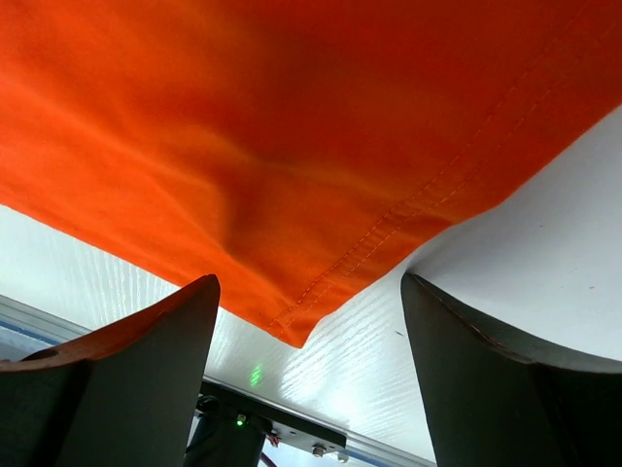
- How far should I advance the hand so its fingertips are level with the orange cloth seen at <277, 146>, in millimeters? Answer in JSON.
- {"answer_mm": 12}
